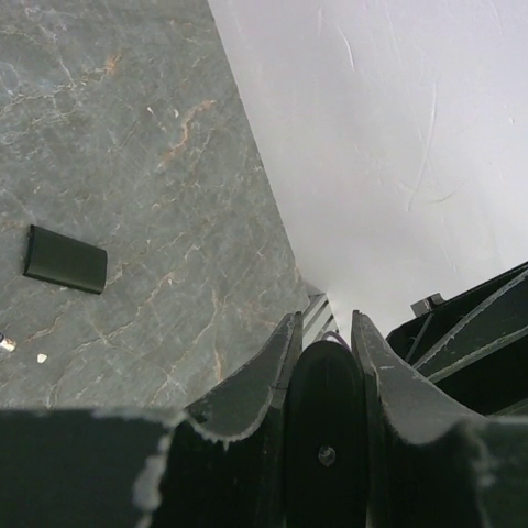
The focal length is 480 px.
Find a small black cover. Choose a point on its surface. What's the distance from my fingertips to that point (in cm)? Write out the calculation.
Where the fingertips would meet: pixel (326, 326), depth ~ 14.9 cm
Small black cover: pixel (65, 263), depth ~ 36.0 cm
Ahead = object depth - fingertip depth = 36.0 - 14.9 = 21.1 cm
Right of the fingertips ~ -20.3 cm
Down from the fingertips ~ -2.0 cm
Distance = sqrt(ahead**2 + right**2 + down**2) = sqrt(21.1**2 + (-20.3)**2 + (-2.0)**2) = 29.3 cm
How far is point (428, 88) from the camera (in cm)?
69.4
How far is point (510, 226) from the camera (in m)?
0.729
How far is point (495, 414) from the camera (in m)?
0.188
